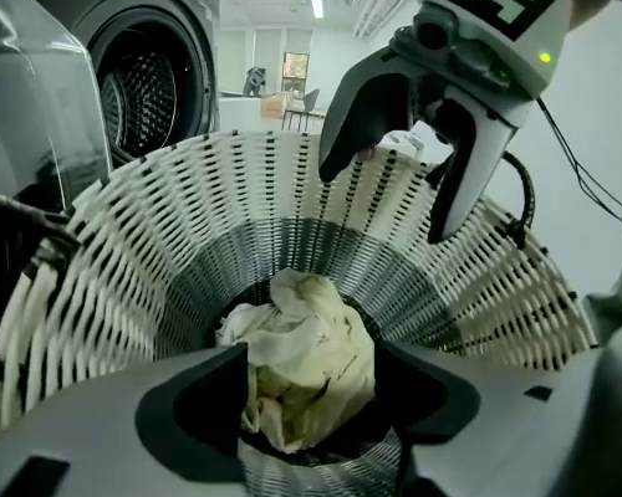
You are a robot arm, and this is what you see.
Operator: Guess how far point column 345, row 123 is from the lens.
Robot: 0.121 meters
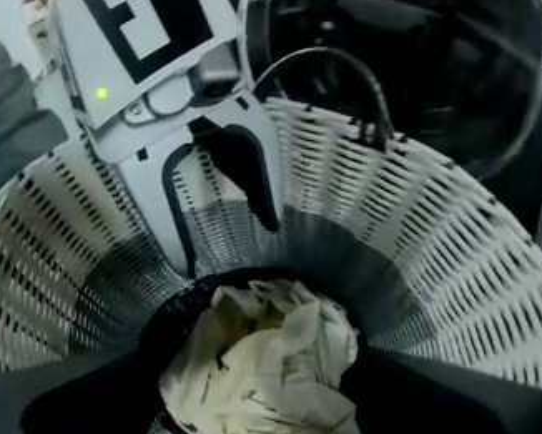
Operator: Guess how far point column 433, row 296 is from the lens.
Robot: 0.225 meters
